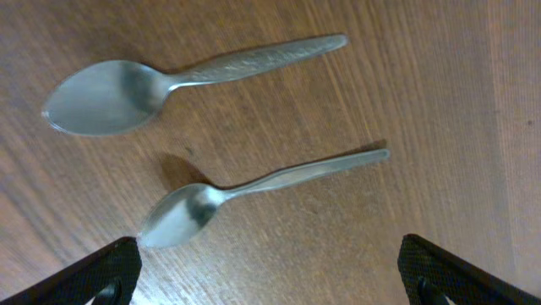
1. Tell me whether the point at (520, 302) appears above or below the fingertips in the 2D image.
below
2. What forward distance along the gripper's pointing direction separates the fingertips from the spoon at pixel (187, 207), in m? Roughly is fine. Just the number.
0.04
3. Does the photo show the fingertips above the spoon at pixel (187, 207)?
no
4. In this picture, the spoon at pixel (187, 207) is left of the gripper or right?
left
